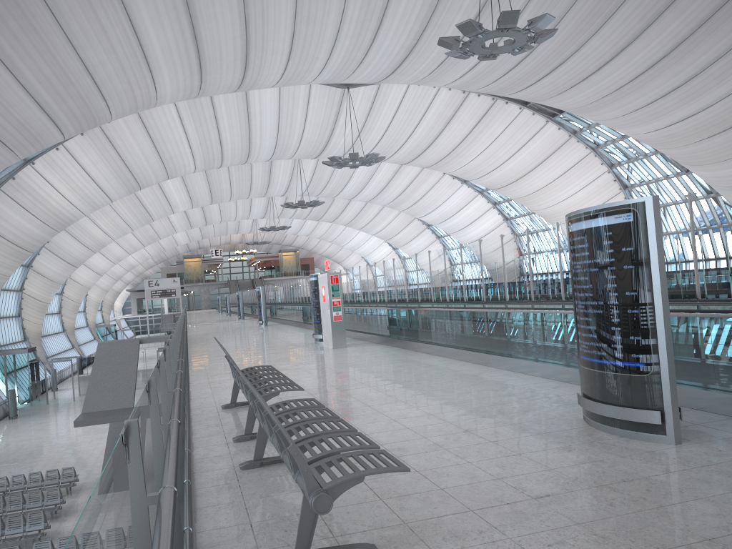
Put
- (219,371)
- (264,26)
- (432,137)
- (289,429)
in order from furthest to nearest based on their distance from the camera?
(432,137), (264,26), (219,371), (289,429)

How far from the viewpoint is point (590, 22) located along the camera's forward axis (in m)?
27.9

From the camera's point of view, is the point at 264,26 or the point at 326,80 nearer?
the point at 264,26

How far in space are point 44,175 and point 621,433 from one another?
3951 cm

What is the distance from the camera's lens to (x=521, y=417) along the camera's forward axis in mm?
6088

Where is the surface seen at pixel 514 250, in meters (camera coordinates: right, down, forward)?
(2.82, -0.46, 12.06)

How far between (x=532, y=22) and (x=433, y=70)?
462 inches

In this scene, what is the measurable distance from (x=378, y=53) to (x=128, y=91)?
11.0m

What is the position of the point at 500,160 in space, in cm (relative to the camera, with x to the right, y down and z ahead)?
(1033, -874, 4862)

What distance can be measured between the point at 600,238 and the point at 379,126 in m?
40.7

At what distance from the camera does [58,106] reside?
24.4m

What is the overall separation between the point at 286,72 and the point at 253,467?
26692 mm

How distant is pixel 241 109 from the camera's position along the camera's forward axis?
40.0 metres

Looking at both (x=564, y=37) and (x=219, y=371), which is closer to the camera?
(x=219, y=371)

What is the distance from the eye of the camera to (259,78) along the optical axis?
2928 centimetres

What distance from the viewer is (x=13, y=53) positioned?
21.3 m

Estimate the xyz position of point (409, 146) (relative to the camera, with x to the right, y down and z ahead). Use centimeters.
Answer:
(329, -960, 4743)

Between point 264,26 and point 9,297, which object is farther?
point 9,297

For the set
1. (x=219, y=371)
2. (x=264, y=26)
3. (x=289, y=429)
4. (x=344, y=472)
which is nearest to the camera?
(x=344, y=472)

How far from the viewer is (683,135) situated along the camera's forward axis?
34.8 metres

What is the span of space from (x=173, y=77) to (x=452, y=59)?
12903 millimetres

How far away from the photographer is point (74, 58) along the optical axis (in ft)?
74.5

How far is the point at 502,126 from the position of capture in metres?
45.4
